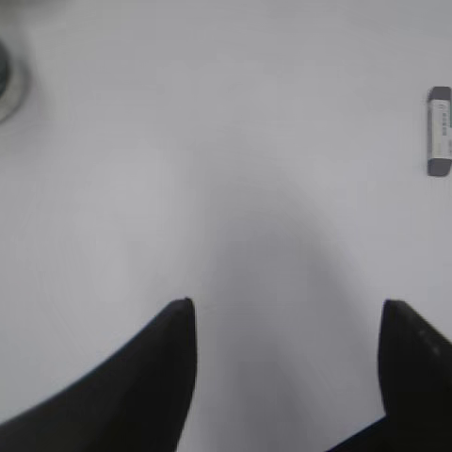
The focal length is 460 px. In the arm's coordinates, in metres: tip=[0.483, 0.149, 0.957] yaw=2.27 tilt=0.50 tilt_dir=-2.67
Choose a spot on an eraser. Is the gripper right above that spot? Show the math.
Eraser: at (441, 126)
Going straight down, the gripper lands at: (246, 296)
Offset right in the picture ≈ 0.136 m
Offset up in the picture ≈ 0.122 m
Picture right, in the arm's axes = (cos(yaw), sin(yaw)) = (cos(2.27), sin(2.27)) = (-0.644, 0.765)
Picture up, in the arm's axes = (-sin(yaw), cos(yaw)) = (-0.765, -0.644)
Move = offset right × picture right + offset up × picture up = 0.136 × (-0.644, 0.765) + 0.122 × (-0.765, -0.644) = (-0.181, 0.025) m
New position = tip + move = (0.483, 0.149) + (-0.181, 0.025) = (0.302, 0.174) m
Length of the move = √((-0.181)² + 0.025²) = 0.183 m
Lined up (within 0.02 m)? 0.183 ≥ 0.02, so no
